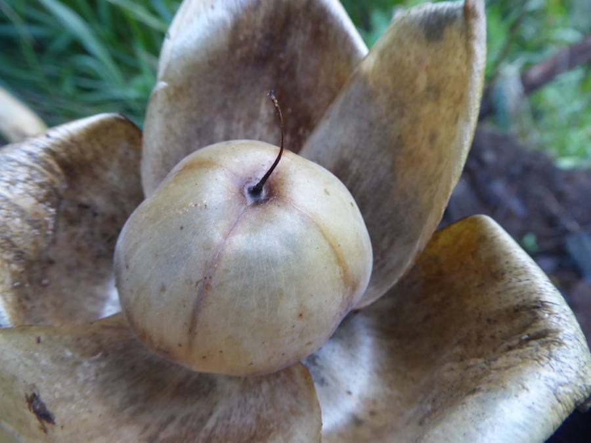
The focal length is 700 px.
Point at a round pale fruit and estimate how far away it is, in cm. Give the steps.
Location: (241, 260)
Opposite edges: (121, 300), (361, 221)
Apparent size = √((361 − 121)² + (300 − 221)²) = 253 px
Actual size ≈ 3.1 cm
Distance = focal length × actual size ÷ apparent size = 700 × 3.1 ÷ 253 = 8.6 cm
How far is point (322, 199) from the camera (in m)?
0.088
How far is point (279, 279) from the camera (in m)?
0.084
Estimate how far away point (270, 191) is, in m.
0.087
